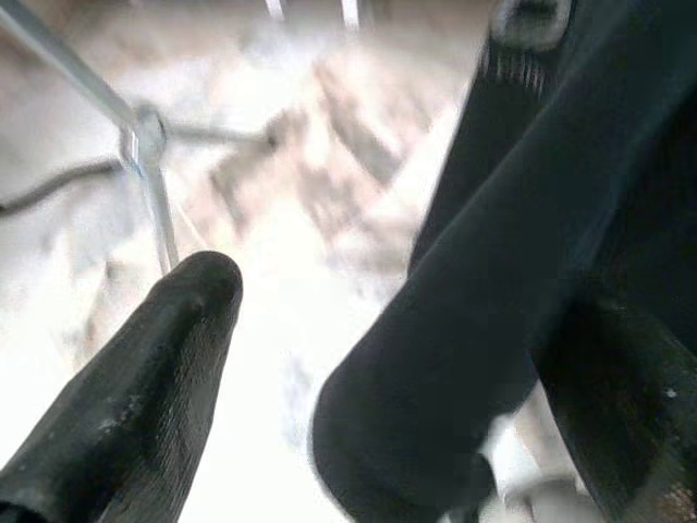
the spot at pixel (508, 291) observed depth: 8.1 cm
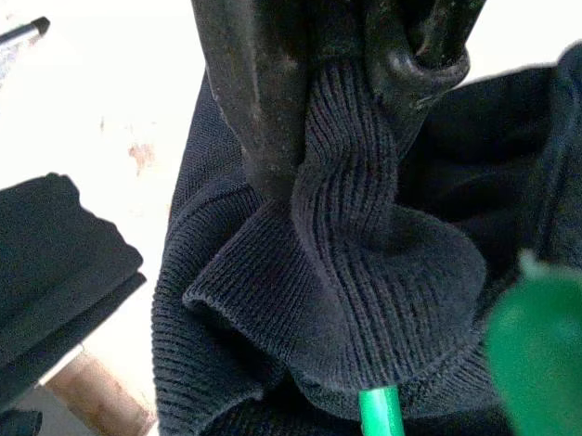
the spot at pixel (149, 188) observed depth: 86.4 cm
